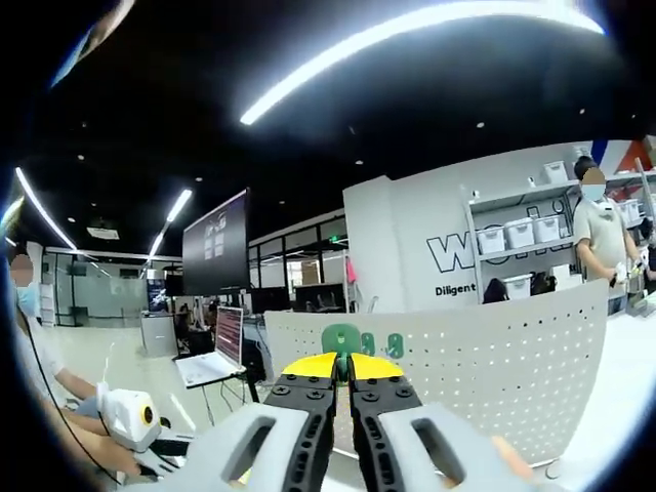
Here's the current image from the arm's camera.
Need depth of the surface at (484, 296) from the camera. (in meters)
Maybe 1.798 m.
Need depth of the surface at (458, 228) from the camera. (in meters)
Maybe 2.471 m.
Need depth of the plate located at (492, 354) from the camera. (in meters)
Maybe 0.229 m.
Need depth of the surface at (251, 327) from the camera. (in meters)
Maybe 2.540 m.
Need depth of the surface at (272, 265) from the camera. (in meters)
Maybe 5.141 m.
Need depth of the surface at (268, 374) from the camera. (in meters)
Maybe 2.269 m.
